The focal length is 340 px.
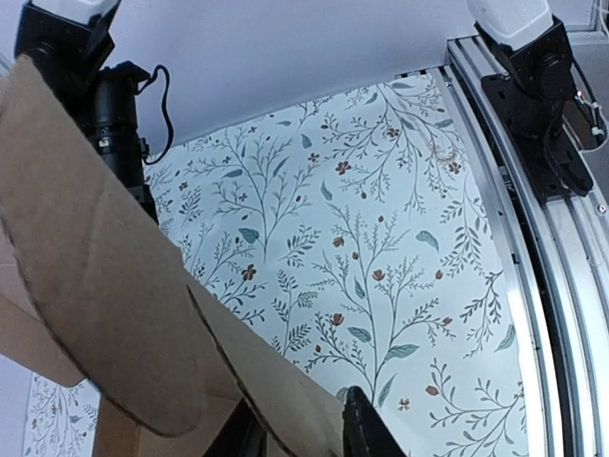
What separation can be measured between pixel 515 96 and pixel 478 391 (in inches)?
11.26

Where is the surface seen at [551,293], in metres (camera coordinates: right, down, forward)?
(0.221, 0.059, 0.246)

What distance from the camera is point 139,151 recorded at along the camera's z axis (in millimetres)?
256

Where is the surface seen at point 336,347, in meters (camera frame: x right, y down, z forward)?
(0.029, 0.107, 0.293)

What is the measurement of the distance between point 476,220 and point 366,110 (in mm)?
215

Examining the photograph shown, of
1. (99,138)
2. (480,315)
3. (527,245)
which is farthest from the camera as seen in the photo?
(527,245)

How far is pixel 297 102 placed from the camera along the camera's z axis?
50.1 cm

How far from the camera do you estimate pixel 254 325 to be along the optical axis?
0.334 meters

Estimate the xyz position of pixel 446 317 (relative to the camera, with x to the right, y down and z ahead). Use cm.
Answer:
(12.3, 7.7, 27.0)

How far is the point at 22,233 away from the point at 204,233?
0.393 metres

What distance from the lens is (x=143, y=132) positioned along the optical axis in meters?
0.610

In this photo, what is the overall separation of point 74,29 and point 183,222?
1.036ft

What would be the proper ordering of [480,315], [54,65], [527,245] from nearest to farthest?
[54,65]
[480,315]
[527,245]

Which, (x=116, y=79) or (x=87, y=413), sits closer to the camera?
(x=116, y=79)

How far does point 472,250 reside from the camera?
0.950ft

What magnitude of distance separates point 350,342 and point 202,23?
478mm

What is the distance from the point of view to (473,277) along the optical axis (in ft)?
0.909

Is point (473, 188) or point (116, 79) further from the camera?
point (473, 188)

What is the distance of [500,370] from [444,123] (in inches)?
11.13

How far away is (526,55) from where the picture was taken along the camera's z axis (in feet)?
0.693

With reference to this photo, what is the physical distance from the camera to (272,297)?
1.128 ft

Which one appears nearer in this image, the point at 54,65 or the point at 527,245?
the point at 54,65

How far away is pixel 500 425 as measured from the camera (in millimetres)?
207
